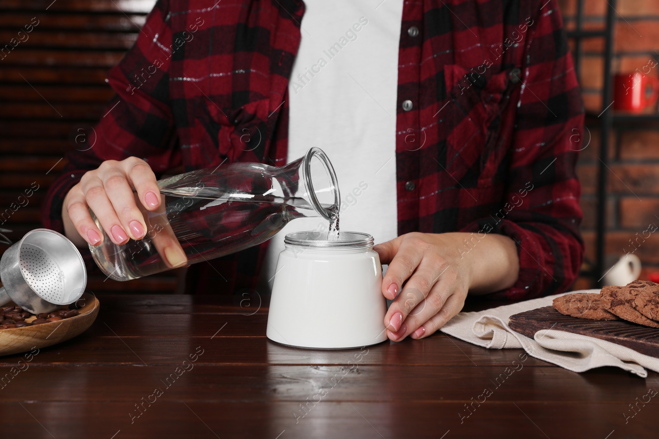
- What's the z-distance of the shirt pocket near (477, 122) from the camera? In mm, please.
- 1008 millimetres.
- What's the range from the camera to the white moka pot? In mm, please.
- 685 millimetres.
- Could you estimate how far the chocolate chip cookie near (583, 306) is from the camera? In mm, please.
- 717 millimetres.
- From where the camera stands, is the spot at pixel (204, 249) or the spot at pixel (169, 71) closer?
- The spot at pixel (204, 249).
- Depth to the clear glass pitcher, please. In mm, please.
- 746 millimetres.
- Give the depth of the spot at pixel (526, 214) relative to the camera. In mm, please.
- 1004 millimetres.
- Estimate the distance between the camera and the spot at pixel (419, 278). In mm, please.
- 733 millimetres.
